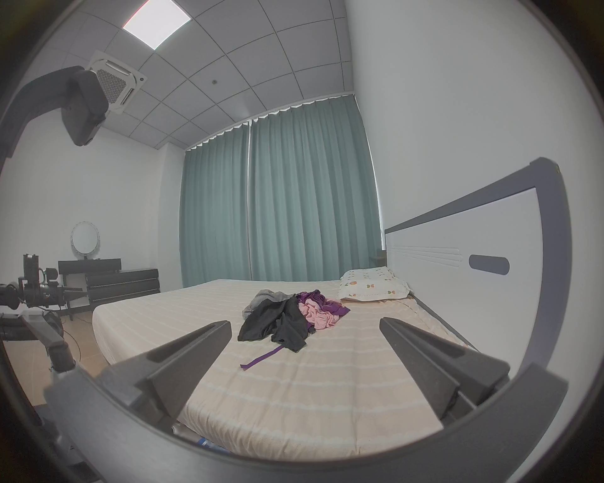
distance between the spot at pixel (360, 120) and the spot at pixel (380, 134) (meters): 0.91
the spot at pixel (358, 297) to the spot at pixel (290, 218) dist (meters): 1.42
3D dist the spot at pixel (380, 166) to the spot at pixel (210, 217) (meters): 2.51
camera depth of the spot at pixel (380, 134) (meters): 1.19
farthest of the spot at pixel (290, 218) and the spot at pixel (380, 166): spot at pixel (290, 218)
